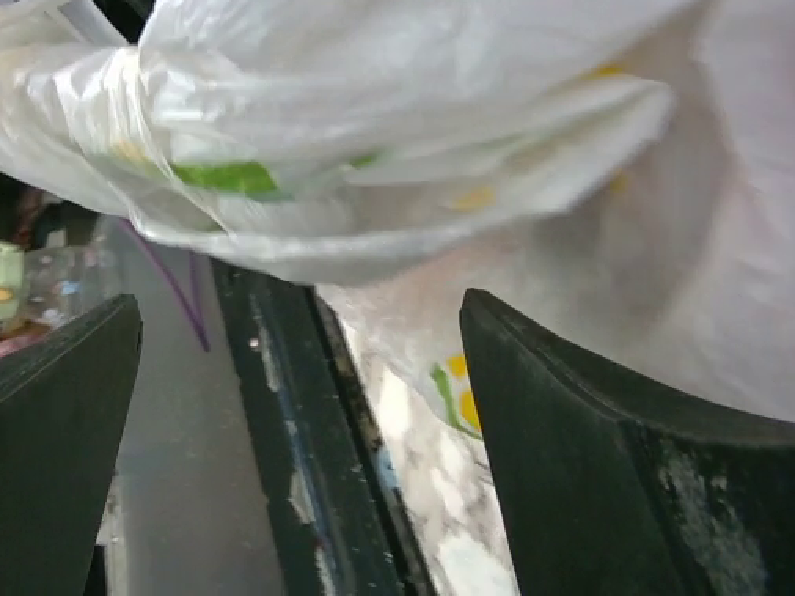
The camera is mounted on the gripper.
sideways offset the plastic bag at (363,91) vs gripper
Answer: 12 millimetres right
